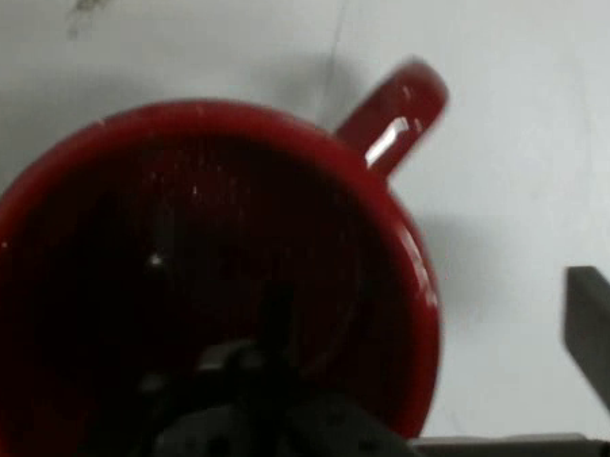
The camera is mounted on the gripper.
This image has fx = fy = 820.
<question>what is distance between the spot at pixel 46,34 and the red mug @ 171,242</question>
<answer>About 7 centimetres.</answer>
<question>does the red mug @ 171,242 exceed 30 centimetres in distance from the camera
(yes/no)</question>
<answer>no</answer>
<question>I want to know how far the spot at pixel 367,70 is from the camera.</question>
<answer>25 centimetres from the camera.</answer>
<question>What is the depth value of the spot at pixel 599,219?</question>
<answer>About 26 centimetres from the camera.</answer>
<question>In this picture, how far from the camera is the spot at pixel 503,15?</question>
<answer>The camera is 25 centimetres from the spot at pixel 503,15.</answer>
